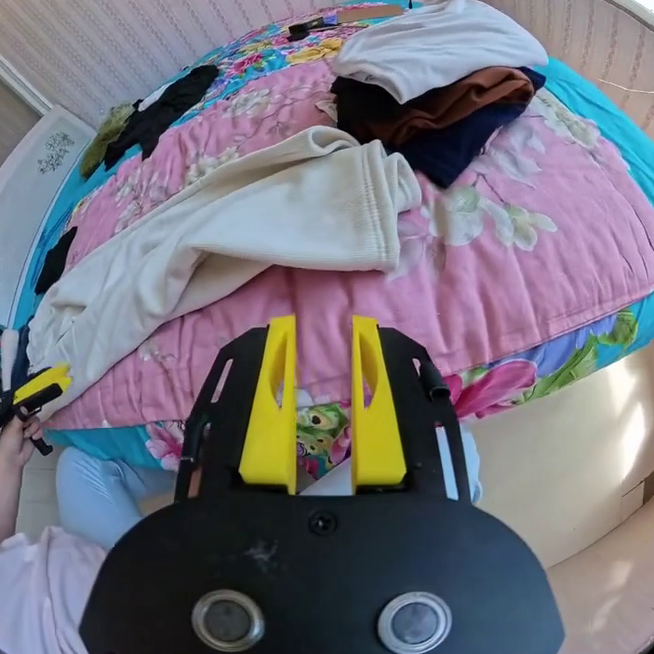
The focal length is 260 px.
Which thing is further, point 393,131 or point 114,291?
point 114,291

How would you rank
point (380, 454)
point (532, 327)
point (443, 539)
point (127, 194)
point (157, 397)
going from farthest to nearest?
point (127, 194), point (157, 397), point (532, 327), point (380, 454), point (443, 539)

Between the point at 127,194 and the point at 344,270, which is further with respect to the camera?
the point at 127,194

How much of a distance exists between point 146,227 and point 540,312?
0.718 metres

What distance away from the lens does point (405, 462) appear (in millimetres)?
63

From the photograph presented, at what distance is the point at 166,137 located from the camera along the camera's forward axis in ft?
2.061

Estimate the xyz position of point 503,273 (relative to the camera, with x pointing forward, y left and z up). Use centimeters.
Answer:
(26.6, -21.0, 6.1)

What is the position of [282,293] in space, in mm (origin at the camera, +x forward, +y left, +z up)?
(340, 59, 44)

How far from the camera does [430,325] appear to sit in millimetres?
281

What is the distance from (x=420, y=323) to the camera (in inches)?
11.13

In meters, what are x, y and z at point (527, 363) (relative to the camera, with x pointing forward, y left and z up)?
(0.253, -0.235, -0.044)

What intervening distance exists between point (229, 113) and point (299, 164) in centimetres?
46.8

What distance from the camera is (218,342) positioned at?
14.30 inches

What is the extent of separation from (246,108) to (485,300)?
2.340 ft

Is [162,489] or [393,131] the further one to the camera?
[162,489]

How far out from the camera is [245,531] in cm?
4.3

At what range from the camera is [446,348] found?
27.6 centimetres

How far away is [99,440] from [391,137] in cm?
86.1

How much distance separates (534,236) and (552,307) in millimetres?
94

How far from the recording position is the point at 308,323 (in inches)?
12.48

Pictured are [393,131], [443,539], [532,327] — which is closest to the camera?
[443,539]

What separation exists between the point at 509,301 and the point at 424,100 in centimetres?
28.3

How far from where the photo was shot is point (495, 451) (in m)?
0.731
